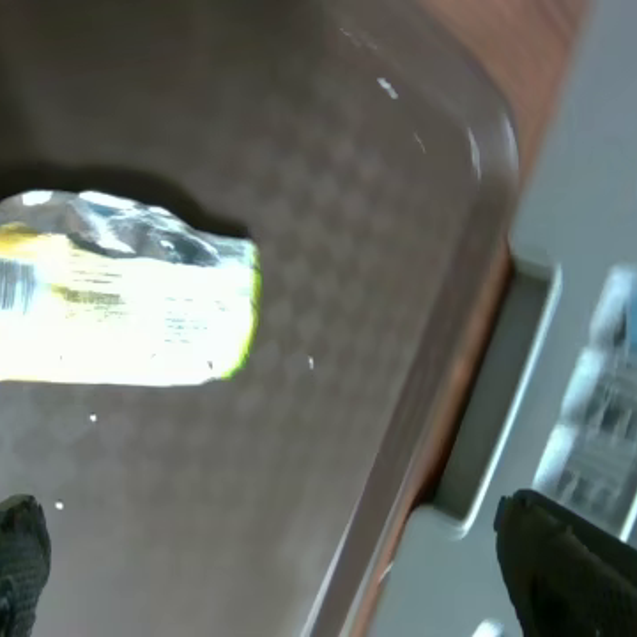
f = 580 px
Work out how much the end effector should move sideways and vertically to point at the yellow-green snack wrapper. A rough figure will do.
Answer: About 6 cm to the left and 1 cm up.
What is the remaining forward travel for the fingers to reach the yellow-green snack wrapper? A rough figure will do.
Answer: 7 cm in the pointing direction.
